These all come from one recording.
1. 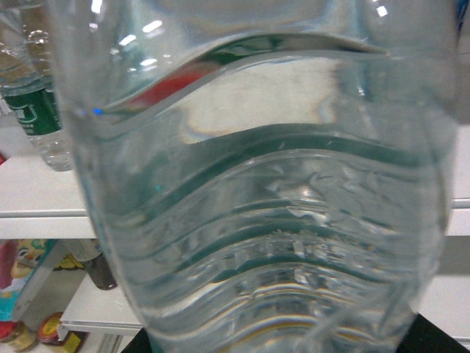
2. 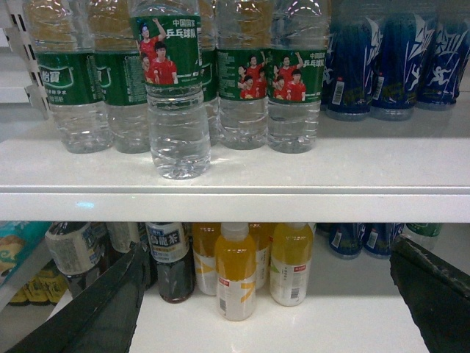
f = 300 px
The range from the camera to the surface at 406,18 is 411mm.
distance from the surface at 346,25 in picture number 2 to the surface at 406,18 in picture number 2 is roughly 82mm
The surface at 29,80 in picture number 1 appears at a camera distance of 347mm.
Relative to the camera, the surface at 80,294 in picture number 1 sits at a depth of 617mm.
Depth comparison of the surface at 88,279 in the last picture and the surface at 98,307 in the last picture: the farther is the surface at 88,279 in the last picture.
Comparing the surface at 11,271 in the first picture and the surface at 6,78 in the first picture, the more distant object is the surface at 11,271 in the first picture.
